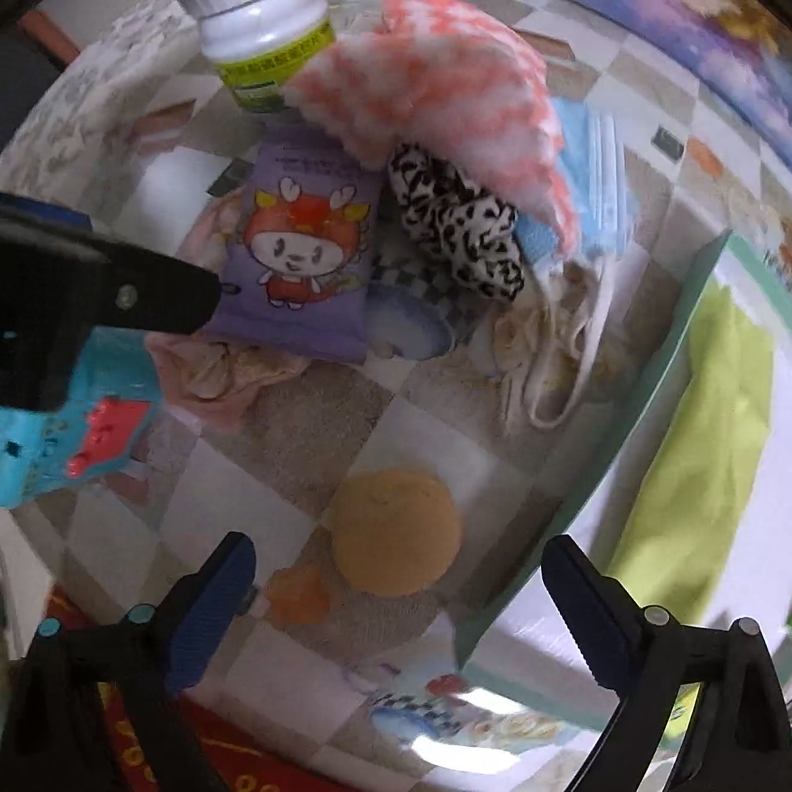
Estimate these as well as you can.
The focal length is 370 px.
[request] Is the round tan sponge too wide for the jaws at an opening of 10cm? (Y/N)
[reply] N.
[request] If we moved the lime-green cloth at x=680, y=529 instead of the camera, which way sideways would it need to go to be horizontally centred in the photo?
[reply] Left.
[request] Which way across the photo must the lime-green cloth at x=680, y=529 be dragged so that it reaches the round tan sponge? Answer right or left.
[reply] Left.
